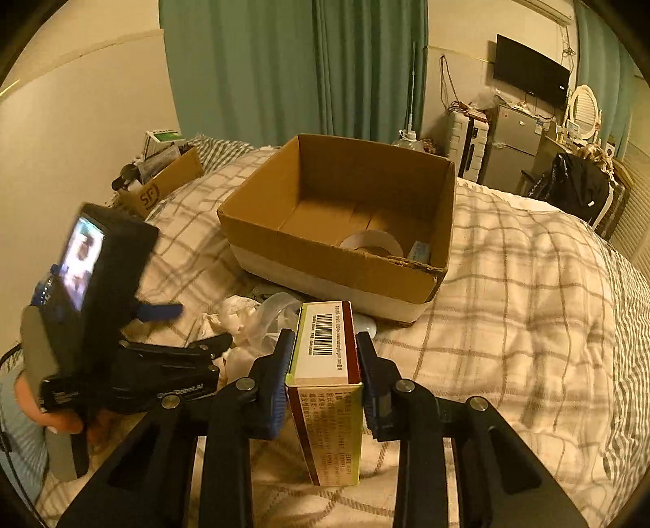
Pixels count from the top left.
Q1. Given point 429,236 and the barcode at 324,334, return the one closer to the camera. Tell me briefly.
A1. The closer one is the barcode at 324,334.

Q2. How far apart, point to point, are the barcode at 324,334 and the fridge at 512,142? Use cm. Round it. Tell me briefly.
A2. Just about 201 centimetres.

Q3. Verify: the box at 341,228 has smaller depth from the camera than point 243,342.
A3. no

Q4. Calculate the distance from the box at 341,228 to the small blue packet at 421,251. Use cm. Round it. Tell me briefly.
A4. I'd say 13 centimetres.

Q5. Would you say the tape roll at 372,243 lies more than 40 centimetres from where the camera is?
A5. no

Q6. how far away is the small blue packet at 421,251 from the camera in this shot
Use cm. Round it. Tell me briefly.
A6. Its depth is about 25 centimetres.

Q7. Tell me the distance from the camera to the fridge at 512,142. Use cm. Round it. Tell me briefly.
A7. Roughly 124 centimetres from the viewpoint.

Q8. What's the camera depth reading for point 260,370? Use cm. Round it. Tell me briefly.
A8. I'd estimate 8 centimetres.

